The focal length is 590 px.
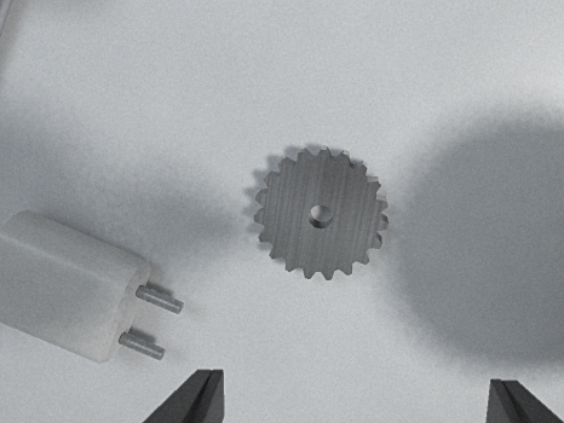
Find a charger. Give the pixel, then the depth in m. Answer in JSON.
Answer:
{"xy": [67, 288], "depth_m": 0.191}

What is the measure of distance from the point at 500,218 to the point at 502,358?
51 millimetres

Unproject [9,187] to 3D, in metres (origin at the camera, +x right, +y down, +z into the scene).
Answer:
(-0.093, -0.008, 0.210)

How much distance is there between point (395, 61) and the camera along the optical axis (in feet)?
0.596

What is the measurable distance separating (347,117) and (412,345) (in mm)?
82

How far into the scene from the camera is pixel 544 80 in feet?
0.580

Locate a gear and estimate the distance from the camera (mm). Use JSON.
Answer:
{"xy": [329, 191], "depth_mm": 186}

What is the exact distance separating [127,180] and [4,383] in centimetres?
9.6

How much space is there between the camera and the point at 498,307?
0.643ft

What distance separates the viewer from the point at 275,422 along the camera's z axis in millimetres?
218

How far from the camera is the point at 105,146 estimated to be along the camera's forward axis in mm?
201

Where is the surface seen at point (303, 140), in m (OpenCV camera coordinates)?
(0.007, -0.023, 0.192)

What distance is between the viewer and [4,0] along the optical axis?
187mm

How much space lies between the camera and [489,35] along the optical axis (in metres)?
0.176

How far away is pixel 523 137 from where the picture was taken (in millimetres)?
181
